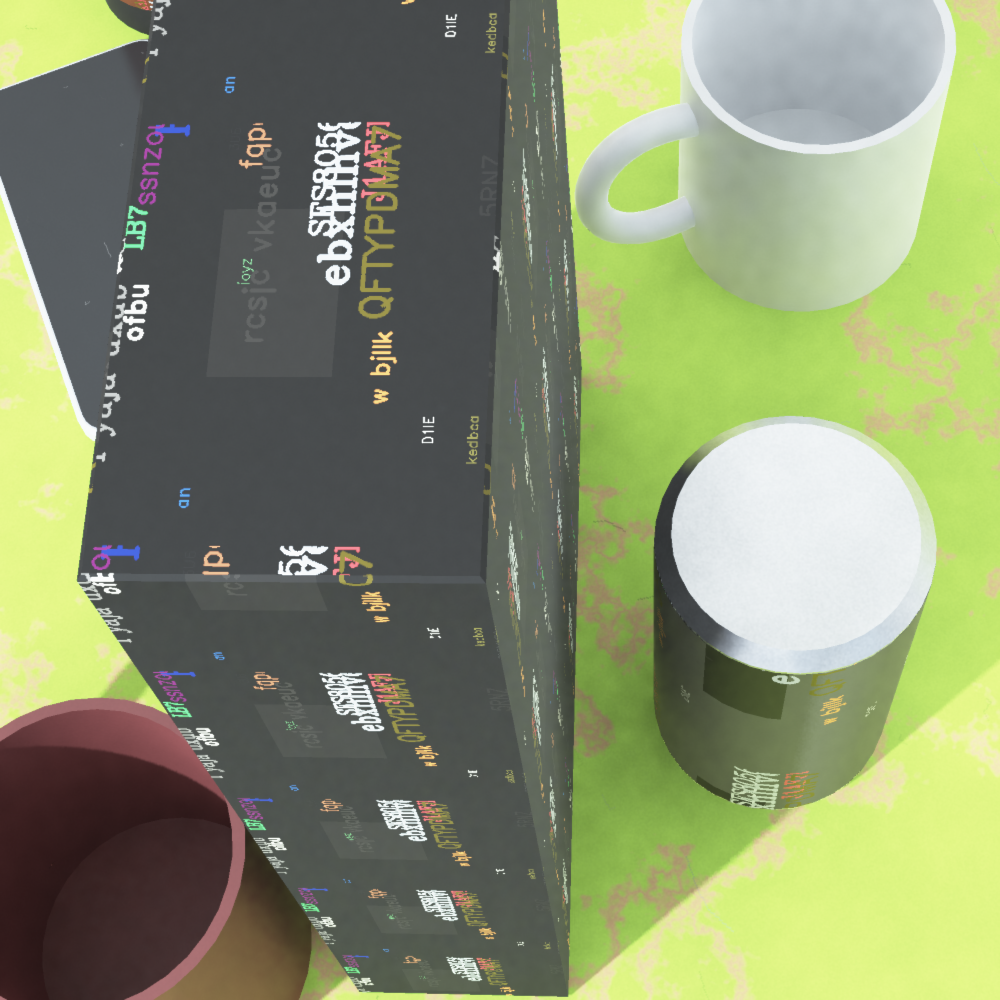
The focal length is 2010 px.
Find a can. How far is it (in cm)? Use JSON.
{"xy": [785, 607], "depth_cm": 46.2}
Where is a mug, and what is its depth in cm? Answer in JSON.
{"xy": [781, 192], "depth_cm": 57.5}
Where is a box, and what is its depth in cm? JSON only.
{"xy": [358, 463], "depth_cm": 28.5}
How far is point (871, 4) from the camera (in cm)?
60.2
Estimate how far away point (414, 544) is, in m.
0.279
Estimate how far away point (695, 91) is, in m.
0.566
